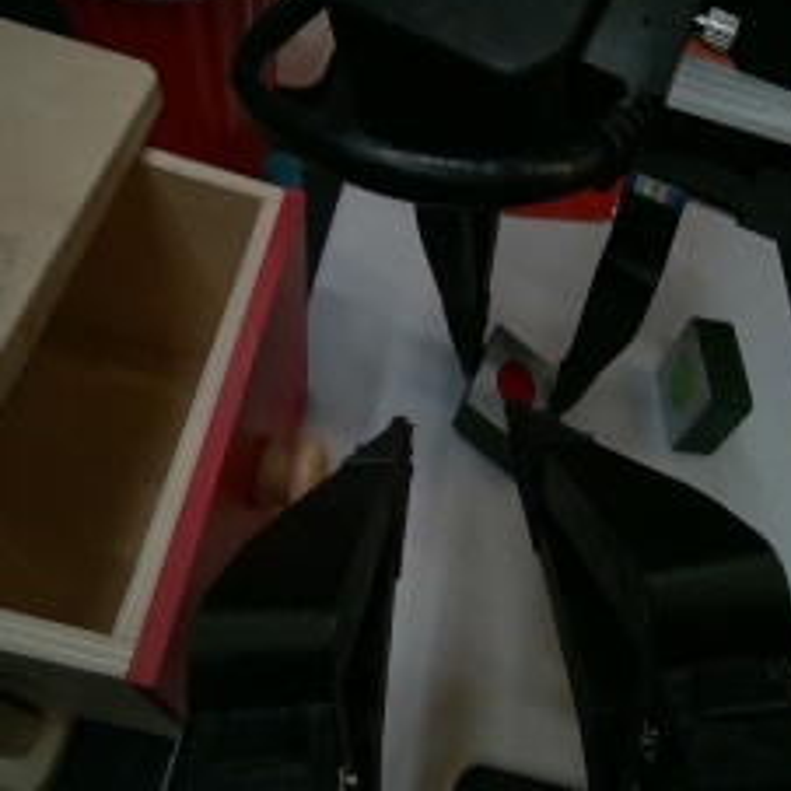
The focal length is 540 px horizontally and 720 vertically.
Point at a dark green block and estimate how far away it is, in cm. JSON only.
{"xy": [708, 390], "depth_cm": 23.7}
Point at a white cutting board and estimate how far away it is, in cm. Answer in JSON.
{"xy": [369, 320], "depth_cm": 26.9}
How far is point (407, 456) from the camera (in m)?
0.140
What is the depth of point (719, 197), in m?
0.156
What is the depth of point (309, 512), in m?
0.094
